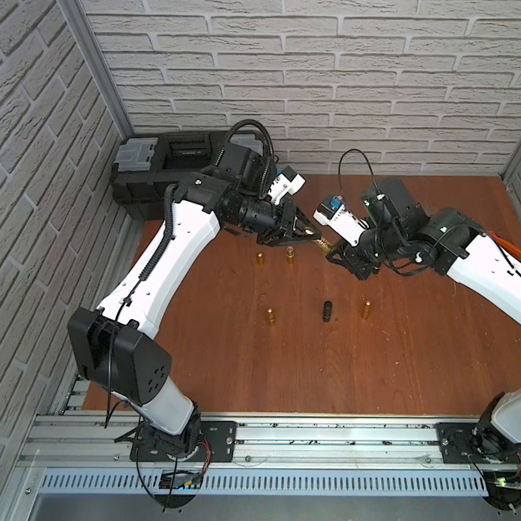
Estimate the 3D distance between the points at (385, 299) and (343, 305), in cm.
11.0
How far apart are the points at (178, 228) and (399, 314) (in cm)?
63.1
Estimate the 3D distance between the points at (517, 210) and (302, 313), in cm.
77.9
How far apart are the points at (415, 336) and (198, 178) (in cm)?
63.7
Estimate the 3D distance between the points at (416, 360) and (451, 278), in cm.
43.4
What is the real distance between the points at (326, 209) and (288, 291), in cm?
41.8
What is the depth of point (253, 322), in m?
0.917
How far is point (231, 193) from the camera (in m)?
0.552
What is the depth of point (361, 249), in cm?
63.1
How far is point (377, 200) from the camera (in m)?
0.553
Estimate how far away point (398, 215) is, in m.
0.543
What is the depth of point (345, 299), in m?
0.956
